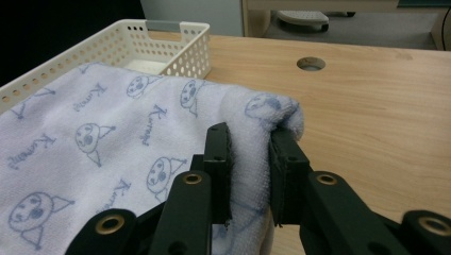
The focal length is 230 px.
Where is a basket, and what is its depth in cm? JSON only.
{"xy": [122, 46], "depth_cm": 47.1}
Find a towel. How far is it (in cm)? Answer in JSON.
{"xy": [102, 135], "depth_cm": 13.4}
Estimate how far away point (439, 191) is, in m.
0.225
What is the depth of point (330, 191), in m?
0.063
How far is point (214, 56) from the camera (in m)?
0.474
